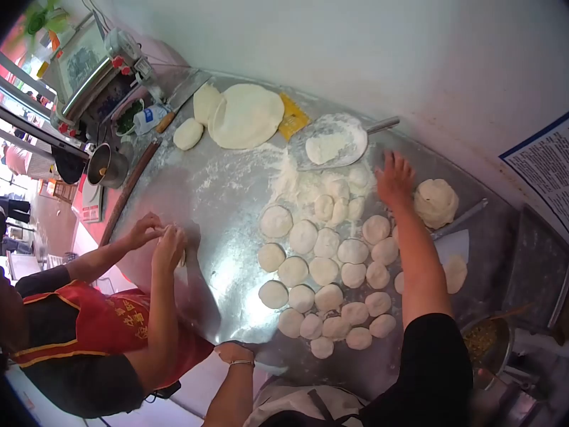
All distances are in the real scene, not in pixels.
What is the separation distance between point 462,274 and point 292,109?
690 millimetres

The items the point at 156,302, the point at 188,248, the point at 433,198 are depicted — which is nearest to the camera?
the point at 156,302

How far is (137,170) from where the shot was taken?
60.7cm

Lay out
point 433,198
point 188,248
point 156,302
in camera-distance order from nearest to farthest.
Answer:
point 156,302 < point 433,198 < point 188,248

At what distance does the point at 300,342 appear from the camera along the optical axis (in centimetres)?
51.1

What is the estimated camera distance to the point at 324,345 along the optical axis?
48.7cm

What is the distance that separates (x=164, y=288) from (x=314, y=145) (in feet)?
1.654

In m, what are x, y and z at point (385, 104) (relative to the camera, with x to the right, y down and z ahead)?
(0.276, -0.300, 0.507)

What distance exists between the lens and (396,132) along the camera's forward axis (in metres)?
0.551

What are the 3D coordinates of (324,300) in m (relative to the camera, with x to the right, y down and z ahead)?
(0.096, 0.218, 0.512)

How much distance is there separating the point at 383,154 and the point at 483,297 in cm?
57.3

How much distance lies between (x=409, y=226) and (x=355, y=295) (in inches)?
8.99

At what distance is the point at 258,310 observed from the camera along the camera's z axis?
53.1 cm

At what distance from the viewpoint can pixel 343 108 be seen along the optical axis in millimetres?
561

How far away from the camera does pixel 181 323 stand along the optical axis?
564mm

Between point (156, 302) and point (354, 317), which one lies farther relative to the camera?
point (354, 317)

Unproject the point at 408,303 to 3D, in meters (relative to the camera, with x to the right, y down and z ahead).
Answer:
(0.197, 0.148, 0.294)

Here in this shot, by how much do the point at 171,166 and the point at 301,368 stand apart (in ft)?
2.300

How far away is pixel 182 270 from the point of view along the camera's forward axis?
0.571 metres

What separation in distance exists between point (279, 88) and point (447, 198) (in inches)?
23.05

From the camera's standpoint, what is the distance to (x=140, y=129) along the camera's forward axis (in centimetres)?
58.2

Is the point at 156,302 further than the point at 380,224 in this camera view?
No
